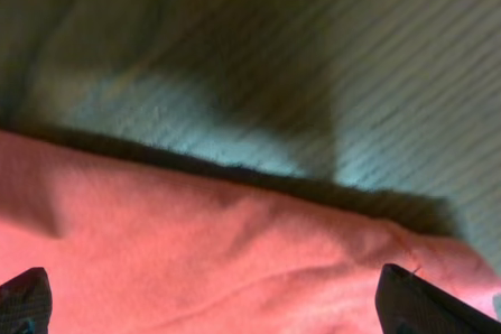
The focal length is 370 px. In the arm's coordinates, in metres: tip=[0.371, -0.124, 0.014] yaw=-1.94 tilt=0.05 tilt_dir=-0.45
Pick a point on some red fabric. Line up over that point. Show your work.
Red fabric: at (215, 272)
Where the gripper would land: (210, 252)
Offset right in the image ≈ 0.002 m
Offset up in the image ≈ -0.009 m
Image right, in the arm's axes = (cos(yaw), sin(yaw)) = (cos(-1.94), sin(-1.94)) = (-0.361, -0.933)
Image up, in the arm's axes = (-sin(yaw), cos(yaw)) = (0.933, -0.361)
Move = offset right · image right + offset up · image up = 0.002 · (-0.361, -0.933) + (-0.009) · (0.933, -0.361) = (-0.009, 0.001) m
Target = tip + move = (0.371, -0.124) + (-0.009, 0.001) = (0.362, -0.123) m
Length of the move = √((-0.009)² + 0.001²) = 0.009 m
Lined up to begin with (within 0.02 m)? 0.009 < 0.02, so yes
